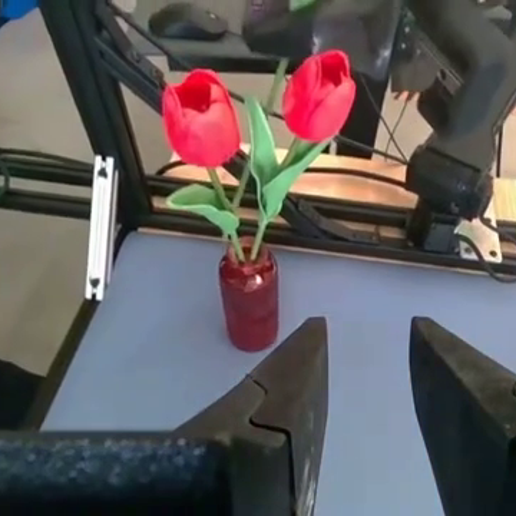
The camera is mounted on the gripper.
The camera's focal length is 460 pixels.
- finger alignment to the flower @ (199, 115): Left 3.0 inches; up 1.7 inches.
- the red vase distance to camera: 15.5 inches.
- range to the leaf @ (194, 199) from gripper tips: 9.1 inches.
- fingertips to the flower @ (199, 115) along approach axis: 6.0 inches.
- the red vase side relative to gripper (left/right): Left.
